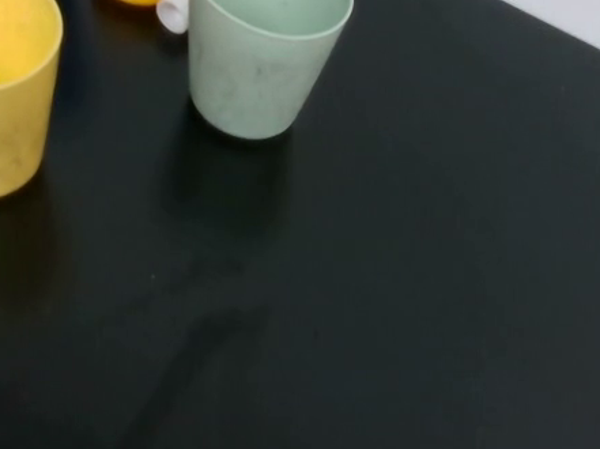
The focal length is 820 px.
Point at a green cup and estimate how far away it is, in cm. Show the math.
Location: (264, 37)
Edge pixels: (188, 48), (334, 48)
Apparent span = 334 - 188 = 146 px
Actual span ≈ 7.4 cm
Depth = focal length * actual span / apparent span = 820 * 7.4 / 146 = 41.6 cm
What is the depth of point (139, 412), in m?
0.360
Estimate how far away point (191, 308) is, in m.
0.395
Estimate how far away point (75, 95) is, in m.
0.436
